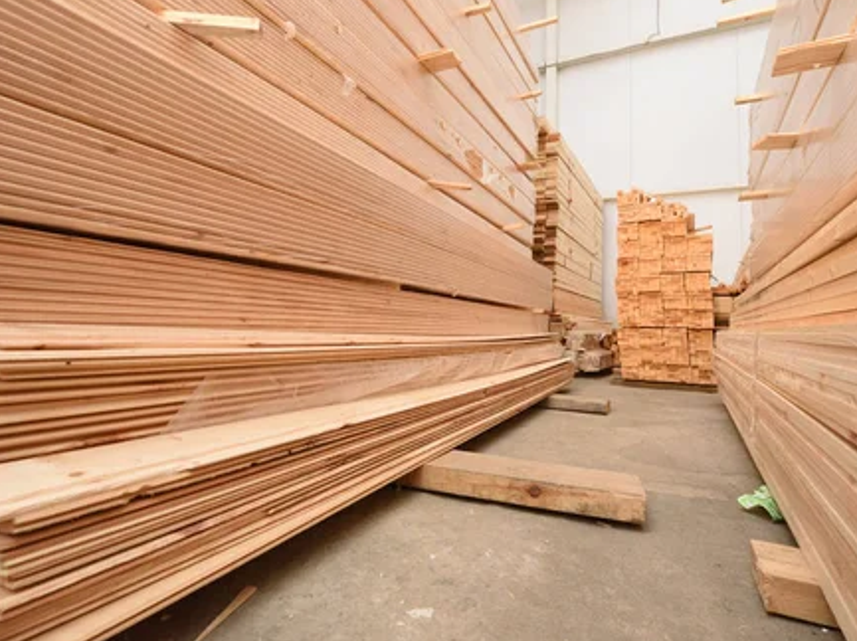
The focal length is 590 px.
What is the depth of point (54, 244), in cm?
80.1
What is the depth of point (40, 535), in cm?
64.4
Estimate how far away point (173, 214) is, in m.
0.917
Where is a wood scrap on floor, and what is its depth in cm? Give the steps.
Pixel: (535, 485)
Edge pixels: (406, 475), (644, 499)
Size in pixels = sqrt((644 - 406)^2 + (499 - 475)^2) = 239 px
True size: about 50.0 cm
Depth = focal length * true size / size in pixels = 590 * 50.0 / 239 = 123.4 cm
